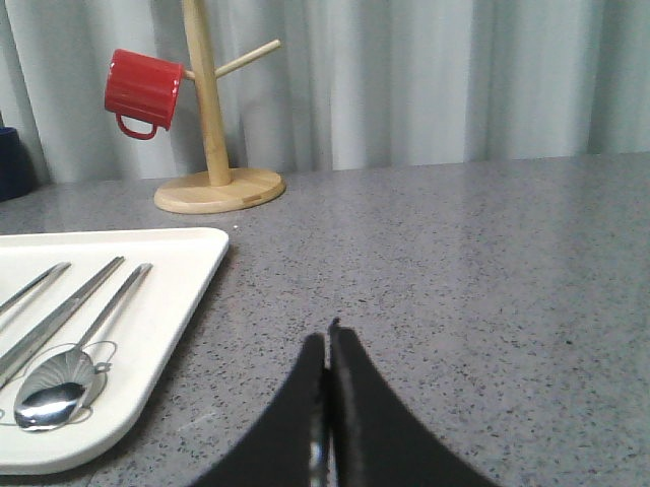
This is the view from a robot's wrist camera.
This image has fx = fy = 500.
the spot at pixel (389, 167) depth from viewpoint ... 65.5 centimeters
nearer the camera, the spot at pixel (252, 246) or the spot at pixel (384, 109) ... the spot at pixel (252, 246)
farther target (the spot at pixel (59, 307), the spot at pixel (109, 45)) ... the spot at pixel (109, 45)
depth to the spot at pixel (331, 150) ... 66.1 centimeters
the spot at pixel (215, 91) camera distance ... 54.4 centimeters
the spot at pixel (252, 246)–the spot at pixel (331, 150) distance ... 26.2 centimeters
